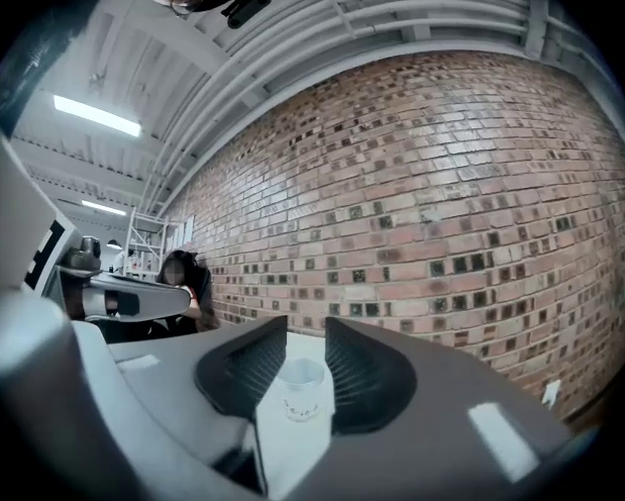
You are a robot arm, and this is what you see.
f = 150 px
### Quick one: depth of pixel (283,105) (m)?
0.848 metres

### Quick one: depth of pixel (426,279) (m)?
0.399 metres

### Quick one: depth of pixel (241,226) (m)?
0.835 metres

